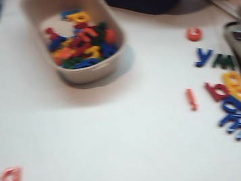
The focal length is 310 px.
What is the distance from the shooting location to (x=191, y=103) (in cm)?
40.0

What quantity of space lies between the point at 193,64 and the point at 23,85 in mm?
243

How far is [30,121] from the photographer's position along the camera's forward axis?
401 millimetres

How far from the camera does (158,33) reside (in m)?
0.483

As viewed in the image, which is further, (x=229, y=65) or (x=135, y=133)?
(x=229, y=65)

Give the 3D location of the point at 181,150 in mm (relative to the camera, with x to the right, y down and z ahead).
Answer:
(74, 72, 363)

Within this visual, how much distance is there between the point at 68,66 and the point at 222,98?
20.9 cm

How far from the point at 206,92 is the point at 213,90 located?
0.034ft

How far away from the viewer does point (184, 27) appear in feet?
1.601

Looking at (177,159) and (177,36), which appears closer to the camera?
(177,159)

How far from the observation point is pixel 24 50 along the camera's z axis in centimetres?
47.6

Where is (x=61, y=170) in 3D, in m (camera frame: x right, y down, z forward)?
(-0.070, 0.093, 0.358)

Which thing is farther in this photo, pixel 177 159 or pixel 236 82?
pixel 236 82

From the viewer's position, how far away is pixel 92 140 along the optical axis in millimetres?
379

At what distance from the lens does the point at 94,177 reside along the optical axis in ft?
1.147

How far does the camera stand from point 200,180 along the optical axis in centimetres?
33.9

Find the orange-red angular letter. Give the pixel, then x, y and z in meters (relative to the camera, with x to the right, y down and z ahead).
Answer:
[11, 177], at (-0.126, 0.100, 0.355)

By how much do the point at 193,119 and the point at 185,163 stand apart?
6.2 centimetres
